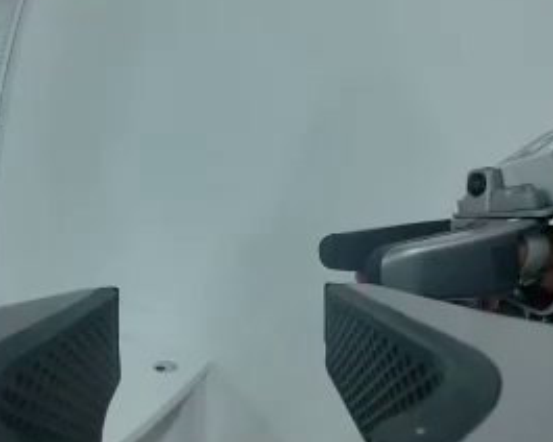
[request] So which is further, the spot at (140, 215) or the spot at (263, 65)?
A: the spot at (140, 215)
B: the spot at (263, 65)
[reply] A
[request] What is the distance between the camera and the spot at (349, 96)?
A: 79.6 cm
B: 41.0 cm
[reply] A
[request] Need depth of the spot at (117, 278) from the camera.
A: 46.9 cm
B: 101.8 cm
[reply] B
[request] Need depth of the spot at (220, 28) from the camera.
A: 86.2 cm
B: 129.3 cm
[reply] A
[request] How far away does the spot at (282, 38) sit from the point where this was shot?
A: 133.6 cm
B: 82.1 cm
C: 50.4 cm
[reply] B
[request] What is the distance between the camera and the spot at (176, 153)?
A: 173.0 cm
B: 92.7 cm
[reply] B
